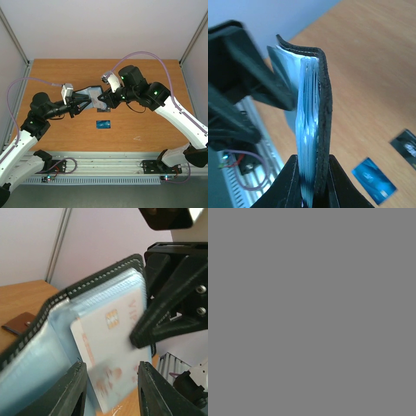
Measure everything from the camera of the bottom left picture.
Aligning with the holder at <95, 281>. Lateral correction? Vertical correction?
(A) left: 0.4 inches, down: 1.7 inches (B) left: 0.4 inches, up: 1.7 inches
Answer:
B
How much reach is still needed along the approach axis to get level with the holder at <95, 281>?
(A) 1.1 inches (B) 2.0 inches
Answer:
A
